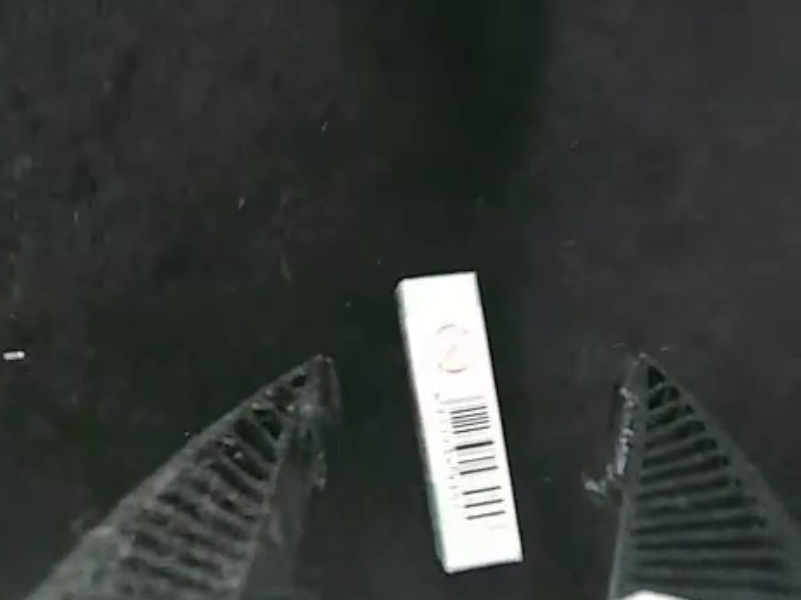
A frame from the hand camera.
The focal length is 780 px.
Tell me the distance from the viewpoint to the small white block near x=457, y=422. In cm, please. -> 16.6 centimeters.
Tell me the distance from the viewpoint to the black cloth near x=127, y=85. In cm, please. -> 17.9 centimeters.
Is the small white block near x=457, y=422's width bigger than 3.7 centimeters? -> No.
